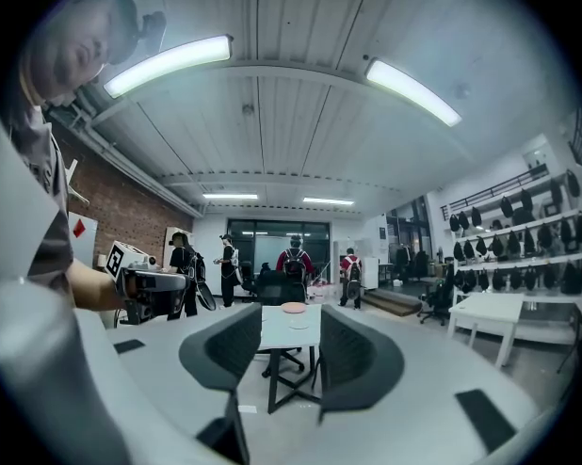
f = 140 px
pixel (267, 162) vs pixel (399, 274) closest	pixel (267, 162)
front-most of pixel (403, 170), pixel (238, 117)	pixel (238, 117)
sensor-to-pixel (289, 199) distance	4.03 m
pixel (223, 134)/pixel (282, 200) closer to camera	pixel (223, 134)
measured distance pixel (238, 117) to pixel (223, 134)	0.39 m
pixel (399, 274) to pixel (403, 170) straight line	4.02 m
